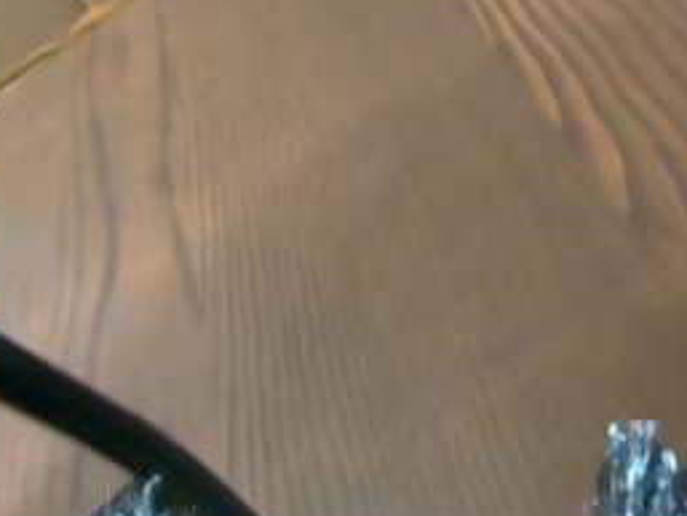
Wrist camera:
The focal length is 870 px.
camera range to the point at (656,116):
13.0 inches
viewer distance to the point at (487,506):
10.5 inches
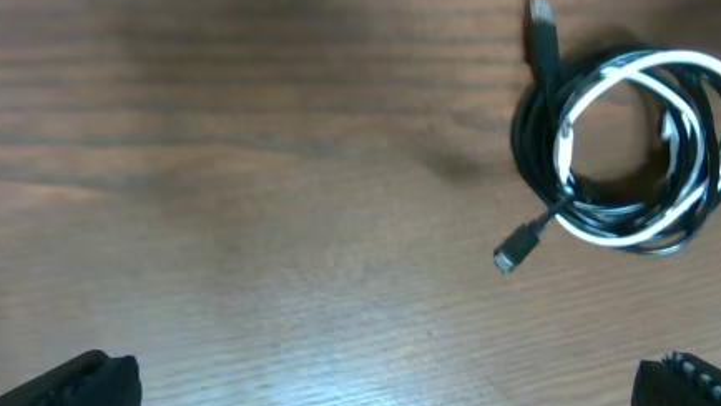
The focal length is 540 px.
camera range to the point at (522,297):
10.7 inches
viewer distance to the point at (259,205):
9.9 inches
